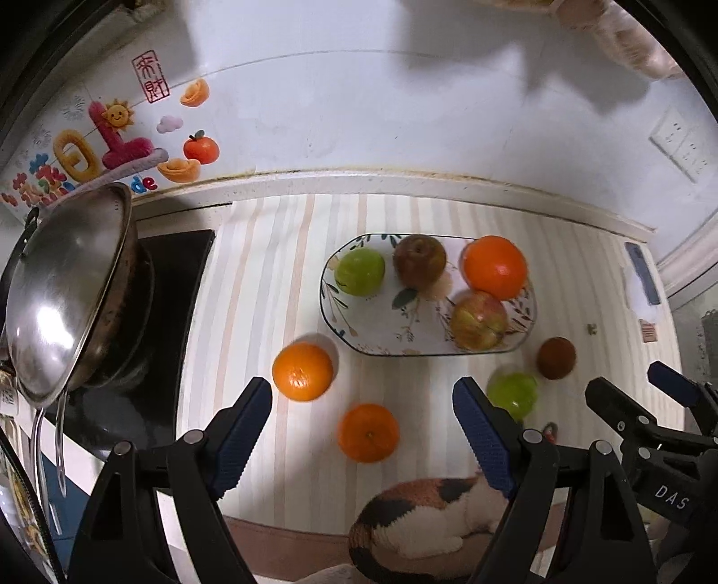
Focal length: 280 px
Is the green fruit at (360, 270) too wide to fit between gripper fingers opened all the way to 90 mm?
no
Judging by the image, which way, down or up, should the green fruit at (360, 270) go to reach the orange at (303, 372)?
down
From the green fruit at (360, 270), in which camera directions and by how much does the patterned plate at (397, 321) lie? Left/right, up/down, forward/back please. (Unit: mm)
right by 45 / down by 57 / forward by 26
